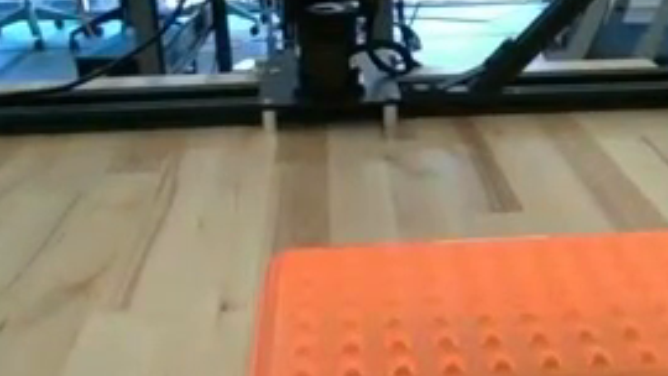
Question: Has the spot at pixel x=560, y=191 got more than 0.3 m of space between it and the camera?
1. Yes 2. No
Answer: 1

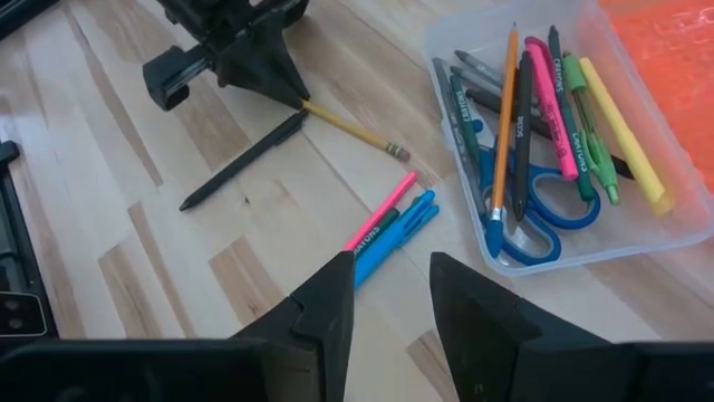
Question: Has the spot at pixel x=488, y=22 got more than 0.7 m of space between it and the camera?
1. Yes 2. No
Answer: 2

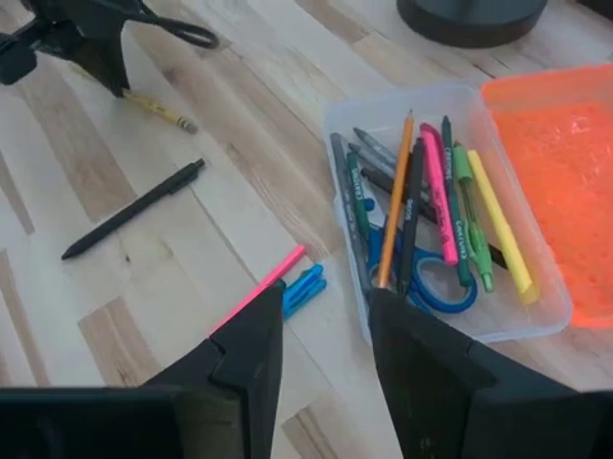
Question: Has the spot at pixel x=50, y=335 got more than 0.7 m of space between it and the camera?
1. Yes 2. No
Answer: 2

